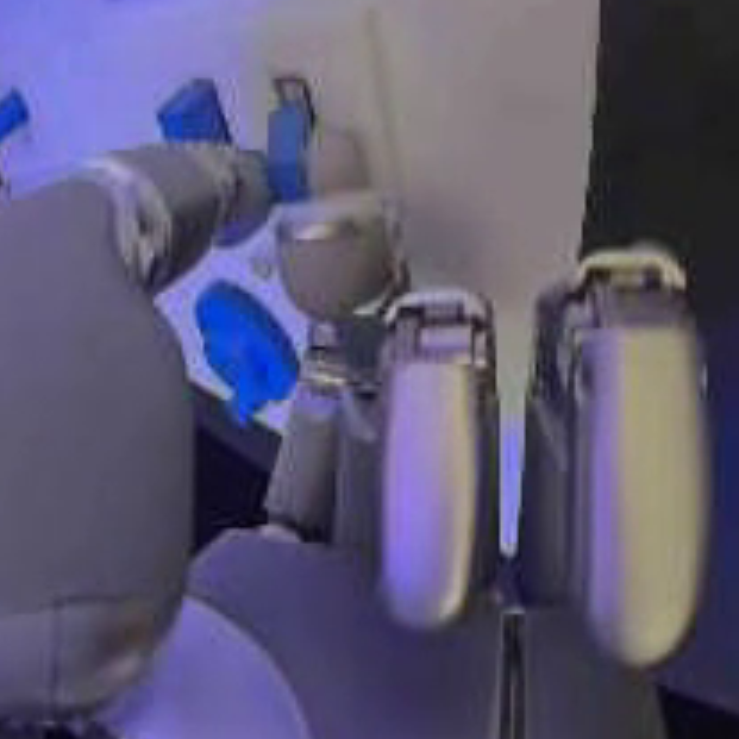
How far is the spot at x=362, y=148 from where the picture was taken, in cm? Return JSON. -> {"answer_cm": 12.7}
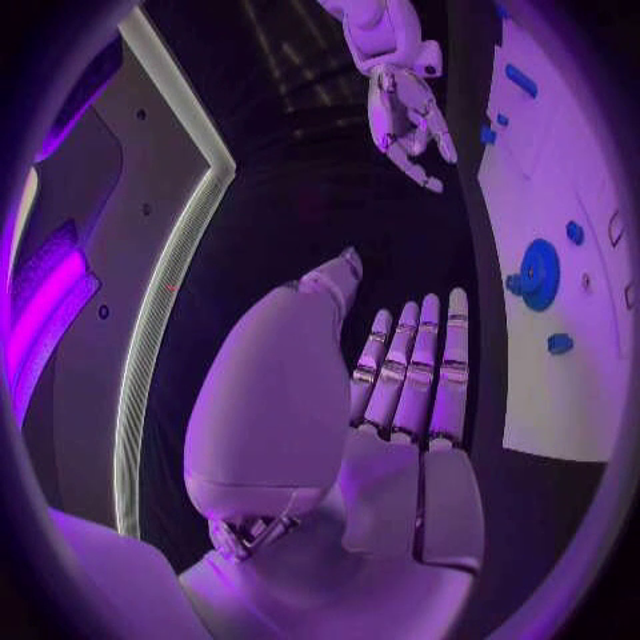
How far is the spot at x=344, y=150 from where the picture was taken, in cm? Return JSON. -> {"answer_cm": 99.1}
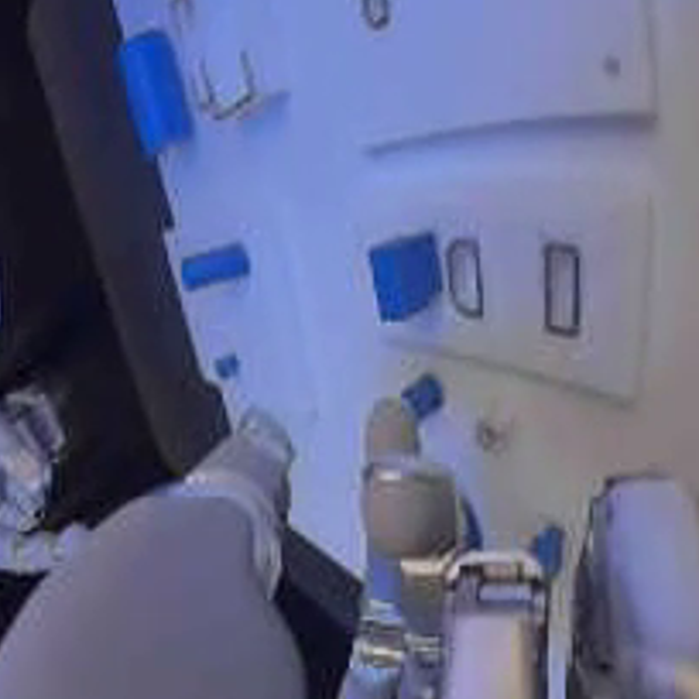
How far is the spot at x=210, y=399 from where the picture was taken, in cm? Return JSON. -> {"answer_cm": 45.3}
